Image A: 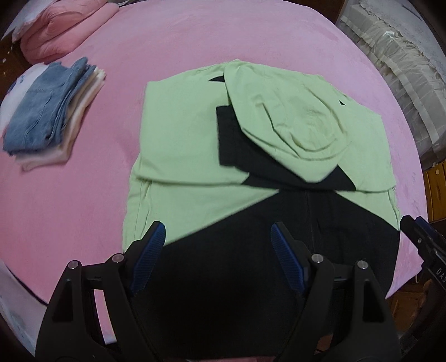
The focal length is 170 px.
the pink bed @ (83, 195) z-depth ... 10.8 inches
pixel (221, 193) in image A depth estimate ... 10.4 inches
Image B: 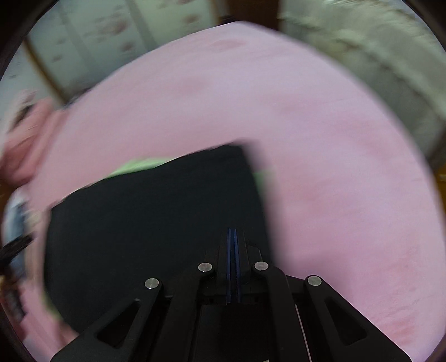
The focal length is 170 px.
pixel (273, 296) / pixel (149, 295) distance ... 2.0 inches
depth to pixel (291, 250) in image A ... 3.1 inches
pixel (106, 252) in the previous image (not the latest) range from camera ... 9.6 inches
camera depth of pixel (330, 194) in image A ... 10.1 inches
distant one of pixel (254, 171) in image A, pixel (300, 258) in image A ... pixel (254, 171) in image A
